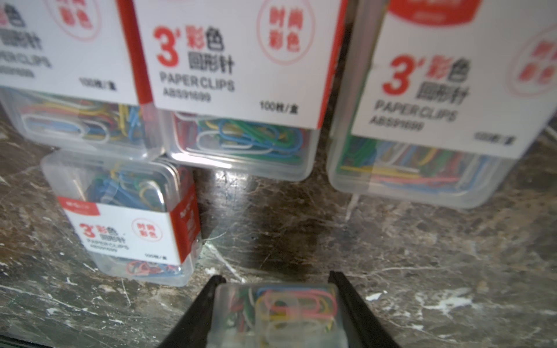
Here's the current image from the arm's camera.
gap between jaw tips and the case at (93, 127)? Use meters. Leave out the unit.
0.096
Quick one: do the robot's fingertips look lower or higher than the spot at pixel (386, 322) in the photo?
higher
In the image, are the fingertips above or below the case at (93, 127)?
below
